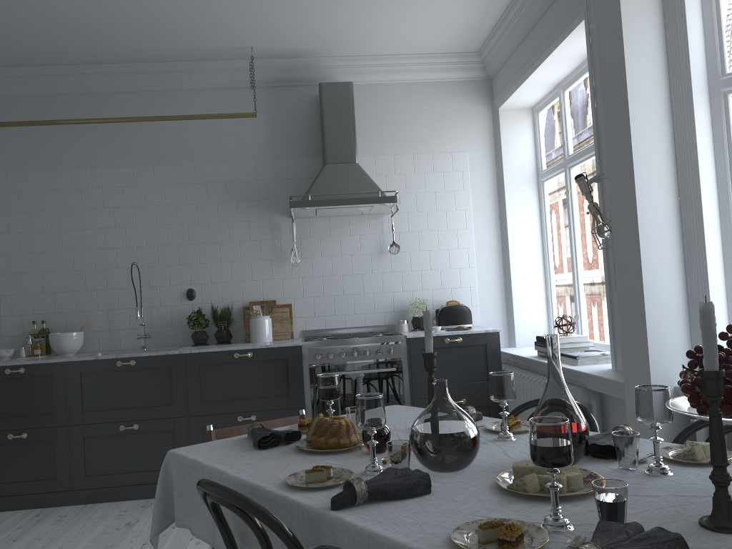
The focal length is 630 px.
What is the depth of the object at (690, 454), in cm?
168.7
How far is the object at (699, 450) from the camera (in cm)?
171.2
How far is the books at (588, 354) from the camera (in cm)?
403.3
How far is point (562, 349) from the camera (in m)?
4.394
